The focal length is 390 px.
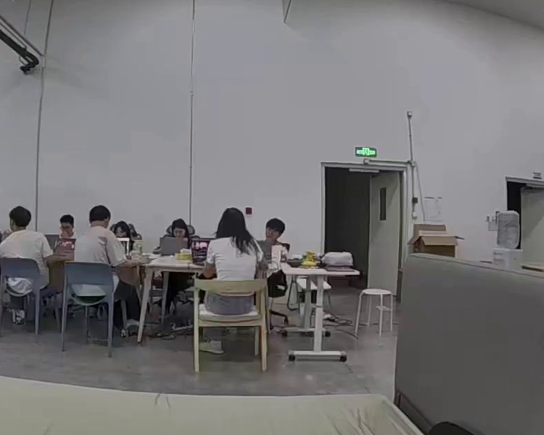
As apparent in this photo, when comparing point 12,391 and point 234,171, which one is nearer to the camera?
point 12,391

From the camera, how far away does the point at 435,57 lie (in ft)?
22.568

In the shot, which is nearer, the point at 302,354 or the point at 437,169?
the point at 302,354

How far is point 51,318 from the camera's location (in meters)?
4.050

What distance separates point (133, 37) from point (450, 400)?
6.920 metres

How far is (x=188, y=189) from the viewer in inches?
242.14

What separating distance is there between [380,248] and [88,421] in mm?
6729

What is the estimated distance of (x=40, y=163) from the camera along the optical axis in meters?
5.817

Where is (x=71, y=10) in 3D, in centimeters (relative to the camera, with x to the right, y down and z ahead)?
(-348.8, -390.8, 597.7)

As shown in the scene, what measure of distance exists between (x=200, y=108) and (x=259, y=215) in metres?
1.989

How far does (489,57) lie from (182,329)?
771.3 centimetres

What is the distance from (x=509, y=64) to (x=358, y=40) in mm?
3507

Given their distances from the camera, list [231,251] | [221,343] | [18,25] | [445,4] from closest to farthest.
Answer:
[231,251]
[221,343]
[18,25]
[445,4]

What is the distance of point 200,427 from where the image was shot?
1.049 meters

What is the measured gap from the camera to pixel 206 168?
244.22 inches

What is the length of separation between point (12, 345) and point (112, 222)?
327.5cm

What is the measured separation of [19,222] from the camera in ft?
10.638

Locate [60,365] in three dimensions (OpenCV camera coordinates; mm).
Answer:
(-1609, 1151, 2608)

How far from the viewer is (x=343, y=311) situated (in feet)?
17.423

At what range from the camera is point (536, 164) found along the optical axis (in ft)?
23.633

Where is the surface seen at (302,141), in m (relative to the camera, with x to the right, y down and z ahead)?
(0.513, -1.248, 6.451)

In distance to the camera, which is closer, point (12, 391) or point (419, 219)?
point (12, 391)

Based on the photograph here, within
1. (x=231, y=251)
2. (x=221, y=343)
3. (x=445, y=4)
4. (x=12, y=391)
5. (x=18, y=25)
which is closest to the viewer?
(x=12, y=391)
